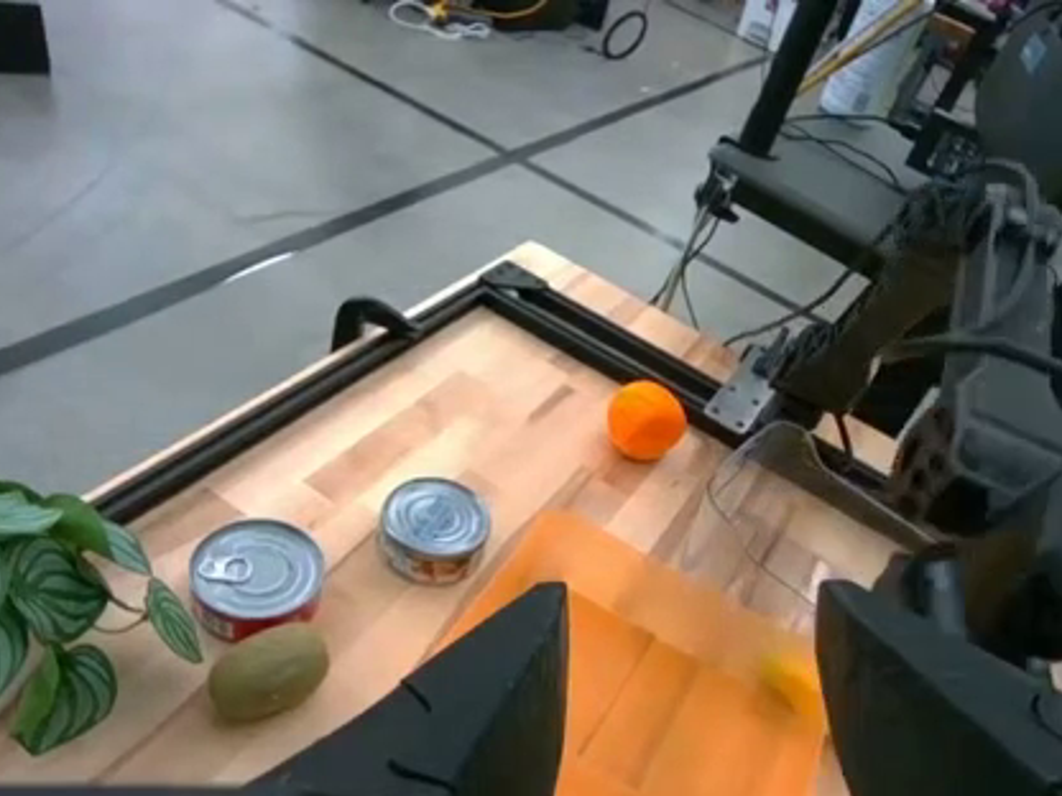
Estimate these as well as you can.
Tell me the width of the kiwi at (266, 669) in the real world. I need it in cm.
5.1
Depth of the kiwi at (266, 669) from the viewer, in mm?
501
